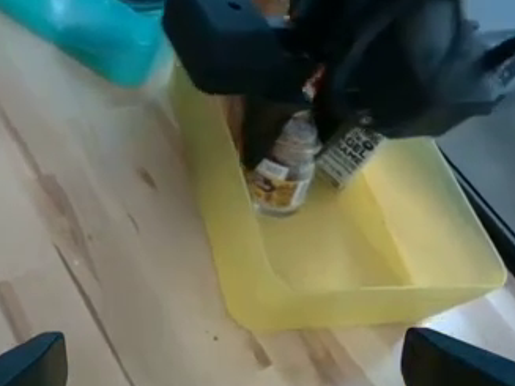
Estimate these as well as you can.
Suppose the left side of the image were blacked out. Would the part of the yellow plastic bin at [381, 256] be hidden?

no

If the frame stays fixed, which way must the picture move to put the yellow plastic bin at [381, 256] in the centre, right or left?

left

